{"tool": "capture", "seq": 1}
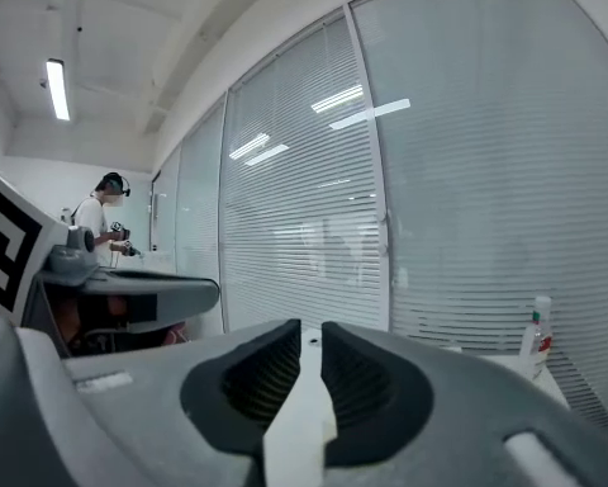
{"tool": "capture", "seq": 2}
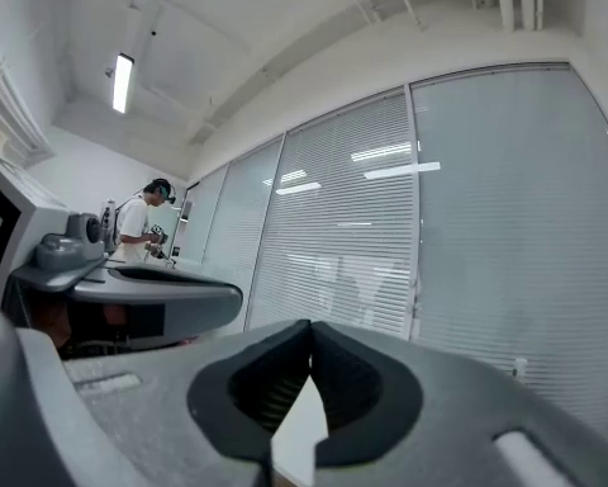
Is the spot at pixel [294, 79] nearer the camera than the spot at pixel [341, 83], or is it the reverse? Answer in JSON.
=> {"result": "spot at pixel [341, 83]"}
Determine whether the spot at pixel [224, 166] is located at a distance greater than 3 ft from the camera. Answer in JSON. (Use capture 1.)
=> {"result": true}
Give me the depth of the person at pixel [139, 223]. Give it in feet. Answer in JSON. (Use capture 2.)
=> {"result_ft": 4.2}
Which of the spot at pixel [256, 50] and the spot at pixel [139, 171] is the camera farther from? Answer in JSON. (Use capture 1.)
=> {"result": "spot at pixel [139, 171]"}
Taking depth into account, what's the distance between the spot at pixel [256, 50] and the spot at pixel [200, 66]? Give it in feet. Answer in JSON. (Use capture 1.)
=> {"result_ft": 5.5}
